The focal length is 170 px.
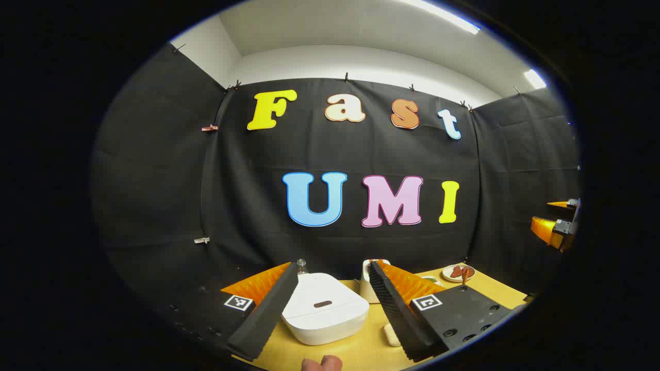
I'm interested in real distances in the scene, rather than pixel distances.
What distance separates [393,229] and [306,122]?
2.780ft

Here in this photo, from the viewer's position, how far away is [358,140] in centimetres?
86.8

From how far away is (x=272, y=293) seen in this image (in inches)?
3.22

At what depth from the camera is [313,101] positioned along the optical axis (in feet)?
2.861

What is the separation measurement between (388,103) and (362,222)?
848mm

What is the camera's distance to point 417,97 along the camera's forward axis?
0.894 metres

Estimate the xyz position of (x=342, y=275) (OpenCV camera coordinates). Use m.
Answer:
(0.067, 0.569, 0.829)

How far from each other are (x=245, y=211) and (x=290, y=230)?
274mm

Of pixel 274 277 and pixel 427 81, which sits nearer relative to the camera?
pixel 274 277

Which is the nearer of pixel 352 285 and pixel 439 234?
pixel 352 285

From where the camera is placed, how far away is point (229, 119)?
84.5 cm

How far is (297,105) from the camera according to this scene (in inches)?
34.23

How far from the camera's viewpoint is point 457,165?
0.875 metres

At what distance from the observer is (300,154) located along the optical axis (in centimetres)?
85.7

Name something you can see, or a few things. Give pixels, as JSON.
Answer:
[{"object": "white rice cooker", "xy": [324, 309]}]

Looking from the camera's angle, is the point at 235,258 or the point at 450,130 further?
the point at 450,130

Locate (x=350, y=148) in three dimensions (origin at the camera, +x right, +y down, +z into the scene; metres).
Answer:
(0.108, -0.252, 0.866)

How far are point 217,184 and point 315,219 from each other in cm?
62.3
